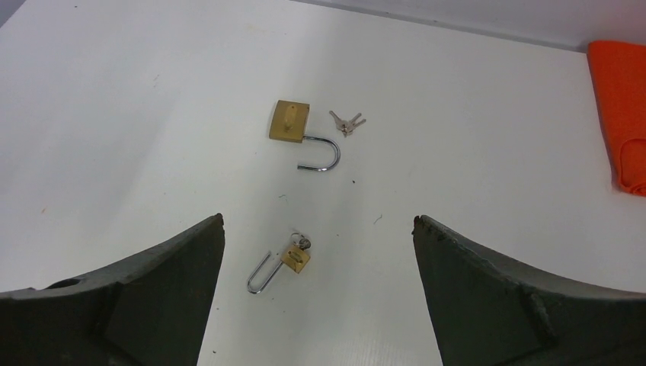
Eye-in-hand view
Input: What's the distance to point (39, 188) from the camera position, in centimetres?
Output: 46.8 centimetres
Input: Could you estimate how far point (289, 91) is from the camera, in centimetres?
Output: 54.2 centimetres
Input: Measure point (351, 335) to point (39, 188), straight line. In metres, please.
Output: 0.480 metres
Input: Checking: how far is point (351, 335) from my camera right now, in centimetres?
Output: 39.2 centimetres
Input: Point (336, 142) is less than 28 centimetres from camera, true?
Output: No
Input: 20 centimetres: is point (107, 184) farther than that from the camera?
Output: Yes
